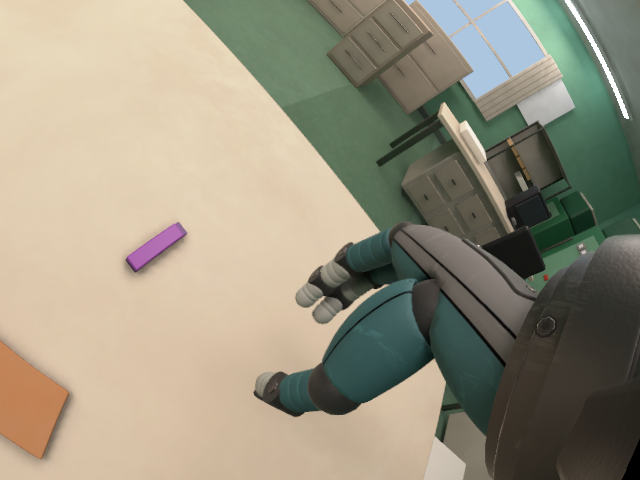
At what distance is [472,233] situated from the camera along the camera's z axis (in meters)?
2.71

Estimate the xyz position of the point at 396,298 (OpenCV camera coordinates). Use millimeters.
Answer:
(20, 15, 77)

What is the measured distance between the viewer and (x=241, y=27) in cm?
215.3

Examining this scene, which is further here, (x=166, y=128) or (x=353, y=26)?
(x=353, y=26)

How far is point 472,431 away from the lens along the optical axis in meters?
1.63

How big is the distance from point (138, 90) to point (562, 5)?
19.776ft

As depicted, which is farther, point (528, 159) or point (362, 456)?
point (528, 159)

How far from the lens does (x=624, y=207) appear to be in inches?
159.60

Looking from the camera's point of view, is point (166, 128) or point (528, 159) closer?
point (166, 128)

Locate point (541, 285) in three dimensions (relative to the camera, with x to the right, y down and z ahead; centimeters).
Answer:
(263.6, 54.2, 301.5)

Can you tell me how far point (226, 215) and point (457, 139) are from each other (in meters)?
2.36

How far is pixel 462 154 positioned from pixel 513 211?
0.99 metres

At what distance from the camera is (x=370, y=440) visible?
1.438ft

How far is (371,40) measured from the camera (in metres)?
2.84

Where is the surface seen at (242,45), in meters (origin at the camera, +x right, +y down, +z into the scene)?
(-0.605, -1.518, 2.042)

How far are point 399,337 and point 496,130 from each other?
5.91 m

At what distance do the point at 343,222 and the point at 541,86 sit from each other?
544.9 cm

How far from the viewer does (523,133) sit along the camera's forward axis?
3984 mm

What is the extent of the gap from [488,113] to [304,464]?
222.17 inches

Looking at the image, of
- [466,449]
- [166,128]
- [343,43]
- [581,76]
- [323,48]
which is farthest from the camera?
[581,76]

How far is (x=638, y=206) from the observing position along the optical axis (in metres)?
3.81

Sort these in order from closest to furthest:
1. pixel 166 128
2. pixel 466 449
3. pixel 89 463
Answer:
1. pixel 89 463
2. pixel 166 128
3. pixel 466 449

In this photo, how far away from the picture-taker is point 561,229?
3.82 m
